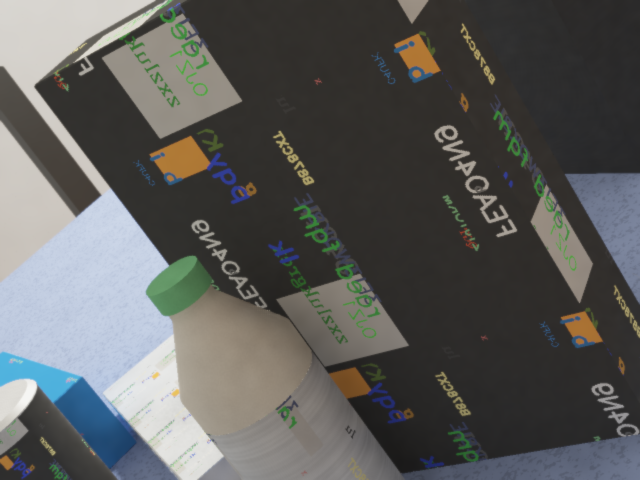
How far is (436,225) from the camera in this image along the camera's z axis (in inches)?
20.57

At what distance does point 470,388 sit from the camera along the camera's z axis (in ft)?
1.892

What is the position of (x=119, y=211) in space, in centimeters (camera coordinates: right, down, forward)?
(-26.5, -3.8, 149.3)

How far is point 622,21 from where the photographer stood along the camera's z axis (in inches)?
29.47

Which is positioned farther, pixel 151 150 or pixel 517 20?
pixel 517 20

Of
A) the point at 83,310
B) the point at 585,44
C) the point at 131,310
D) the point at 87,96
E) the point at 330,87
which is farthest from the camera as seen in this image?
the point at 83,310

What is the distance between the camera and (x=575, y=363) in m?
0.540

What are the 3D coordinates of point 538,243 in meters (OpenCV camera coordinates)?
(0.098, 0.002, 0.506)

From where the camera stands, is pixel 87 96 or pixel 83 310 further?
pixel 83 310

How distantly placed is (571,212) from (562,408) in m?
0.100

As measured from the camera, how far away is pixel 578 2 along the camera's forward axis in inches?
28.70

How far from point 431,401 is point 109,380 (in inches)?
19.21

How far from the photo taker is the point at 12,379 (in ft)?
3.059

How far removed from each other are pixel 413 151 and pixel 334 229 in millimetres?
66

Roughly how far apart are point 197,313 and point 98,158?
10.2cm

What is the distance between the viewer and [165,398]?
850 mm

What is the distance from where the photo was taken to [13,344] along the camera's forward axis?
126.9cm

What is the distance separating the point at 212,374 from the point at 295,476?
0.219 feet

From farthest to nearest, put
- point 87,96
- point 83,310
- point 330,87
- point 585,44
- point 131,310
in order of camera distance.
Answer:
point 83,310
point 131,310
point 585,44
point 87,96
point 330,87

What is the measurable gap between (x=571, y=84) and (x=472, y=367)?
27.2 cm

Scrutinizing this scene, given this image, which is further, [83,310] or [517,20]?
[83,310]

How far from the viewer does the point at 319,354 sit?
0.604 m

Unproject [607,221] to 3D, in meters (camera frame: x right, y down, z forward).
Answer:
(0.189, -0.012, 0.741)
